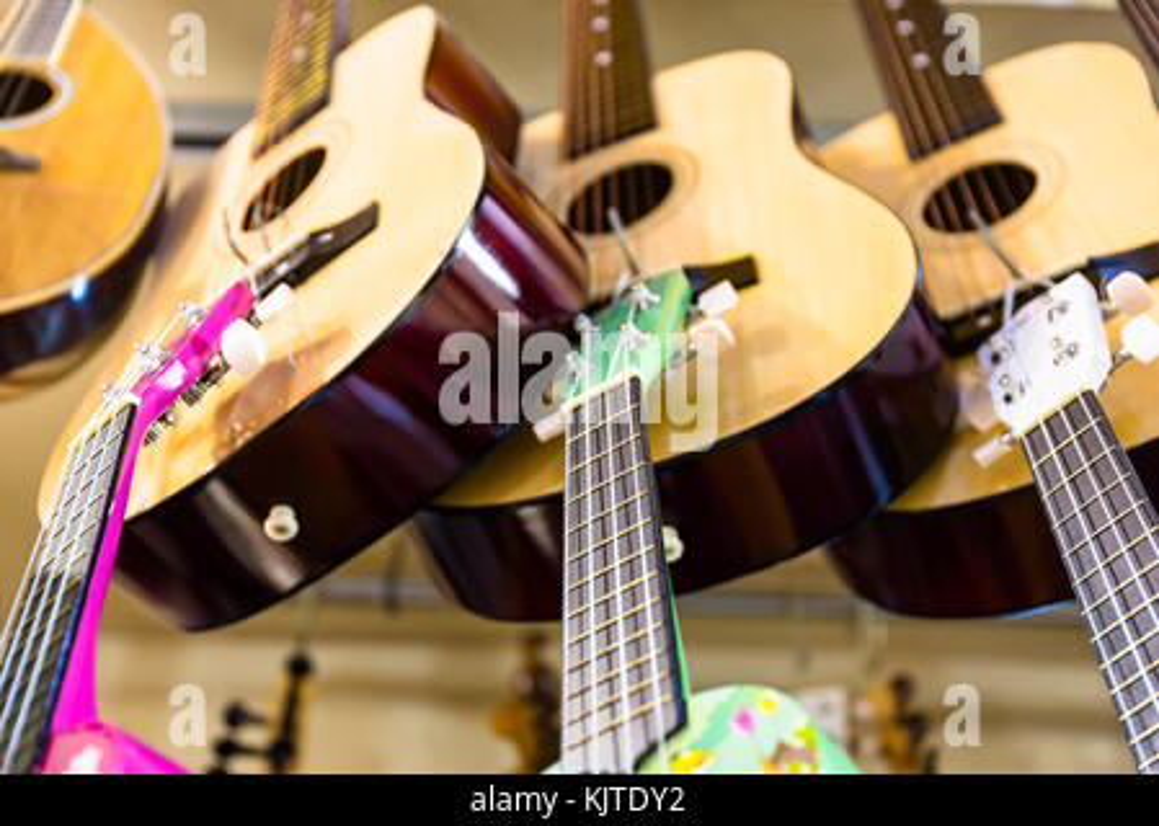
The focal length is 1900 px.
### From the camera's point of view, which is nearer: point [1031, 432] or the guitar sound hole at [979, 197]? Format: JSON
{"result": "point [1031, 432]"}

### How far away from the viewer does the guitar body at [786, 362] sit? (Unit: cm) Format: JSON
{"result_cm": 119.2}

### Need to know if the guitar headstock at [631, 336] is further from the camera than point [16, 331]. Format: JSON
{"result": false}

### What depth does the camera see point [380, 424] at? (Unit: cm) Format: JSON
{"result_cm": 117.0}

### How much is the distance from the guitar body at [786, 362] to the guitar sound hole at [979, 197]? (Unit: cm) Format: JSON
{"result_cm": 30.9}

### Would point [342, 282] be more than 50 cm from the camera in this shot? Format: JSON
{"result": true}

